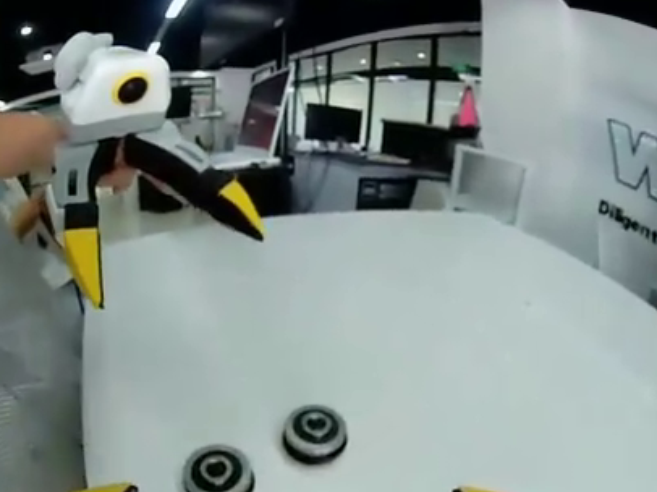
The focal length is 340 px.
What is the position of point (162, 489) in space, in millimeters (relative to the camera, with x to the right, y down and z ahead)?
(-101, 146, 152)

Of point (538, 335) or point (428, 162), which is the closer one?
point (538, 335)

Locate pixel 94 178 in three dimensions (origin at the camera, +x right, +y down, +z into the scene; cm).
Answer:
(-16.9, -6.0, 20.9)

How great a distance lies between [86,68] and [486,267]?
0.649m

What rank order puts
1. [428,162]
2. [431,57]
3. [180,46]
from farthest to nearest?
[180,46]
[431,57]
[428,162]

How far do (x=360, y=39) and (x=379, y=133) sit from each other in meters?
1.174

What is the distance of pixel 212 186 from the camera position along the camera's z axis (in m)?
0.228

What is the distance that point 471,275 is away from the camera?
552mm

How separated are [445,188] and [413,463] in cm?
215.5

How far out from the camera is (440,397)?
268 millimetres

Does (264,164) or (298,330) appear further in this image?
(264,164)

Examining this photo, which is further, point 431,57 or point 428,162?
point 431,57

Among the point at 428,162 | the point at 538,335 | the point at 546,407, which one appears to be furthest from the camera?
the point at 428,162

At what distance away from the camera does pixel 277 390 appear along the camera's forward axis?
254 mm

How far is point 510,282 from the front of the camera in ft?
1.832

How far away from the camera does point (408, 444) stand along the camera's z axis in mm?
216

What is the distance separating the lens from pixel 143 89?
0.640 ft

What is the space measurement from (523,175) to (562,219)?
0.590 m

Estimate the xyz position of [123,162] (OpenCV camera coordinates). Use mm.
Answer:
(-159, -75, 235)

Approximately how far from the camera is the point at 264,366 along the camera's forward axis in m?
0.281

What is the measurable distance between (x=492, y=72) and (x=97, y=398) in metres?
2.639

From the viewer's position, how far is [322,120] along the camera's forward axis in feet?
8.319

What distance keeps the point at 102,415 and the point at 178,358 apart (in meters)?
0.091
